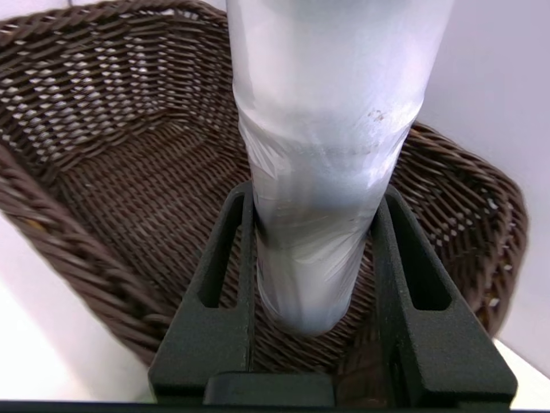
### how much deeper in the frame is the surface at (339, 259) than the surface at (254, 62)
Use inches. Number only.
2.1

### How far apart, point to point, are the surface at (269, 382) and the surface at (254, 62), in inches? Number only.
2.8

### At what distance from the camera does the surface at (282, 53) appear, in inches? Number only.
3.3

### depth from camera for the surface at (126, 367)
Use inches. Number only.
7.7

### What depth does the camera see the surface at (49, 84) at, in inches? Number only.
9.2

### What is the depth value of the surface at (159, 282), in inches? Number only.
8.7

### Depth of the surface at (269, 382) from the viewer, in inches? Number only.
3.0

